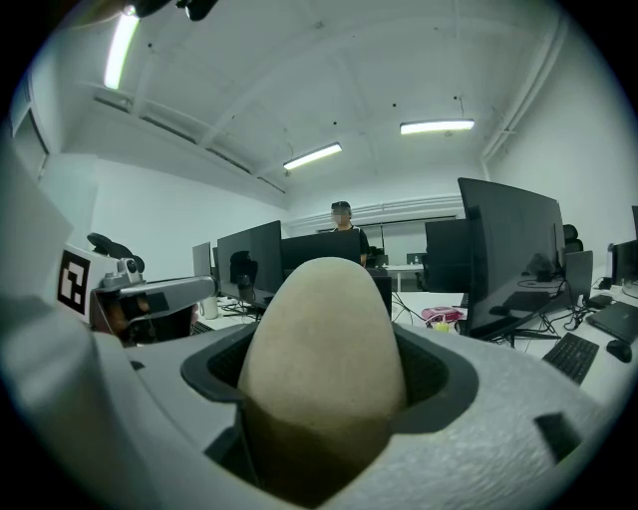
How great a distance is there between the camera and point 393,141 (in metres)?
2.51

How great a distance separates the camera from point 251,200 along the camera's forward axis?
348.7 cm

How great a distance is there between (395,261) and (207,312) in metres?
3.63

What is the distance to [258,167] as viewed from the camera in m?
3.40

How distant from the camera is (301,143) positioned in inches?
109.59

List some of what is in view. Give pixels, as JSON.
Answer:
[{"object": "case", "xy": [325, 349]}]

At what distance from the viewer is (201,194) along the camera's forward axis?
2394 mm

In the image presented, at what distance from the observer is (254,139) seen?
251.5 cm

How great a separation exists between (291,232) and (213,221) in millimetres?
2309

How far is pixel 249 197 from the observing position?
11.301 ft

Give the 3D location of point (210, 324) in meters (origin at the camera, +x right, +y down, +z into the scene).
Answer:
(-0.555, 0.368, 0.619)

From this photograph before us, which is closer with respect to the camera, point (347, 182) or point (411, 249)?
point (411, 249)

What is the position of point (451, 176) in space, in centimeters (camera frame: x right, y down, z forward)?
(278.7, -160.2, 240.6)

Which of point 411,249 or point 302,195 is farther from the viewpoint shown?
point 302,195

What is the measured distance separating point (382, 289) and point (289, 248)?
69.6 cm

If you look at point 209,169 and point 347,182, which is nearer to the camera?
point 209,169

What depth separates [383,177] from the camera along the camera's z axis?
3179 millimetres

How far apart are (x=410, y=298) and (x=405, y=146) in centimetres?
328.4
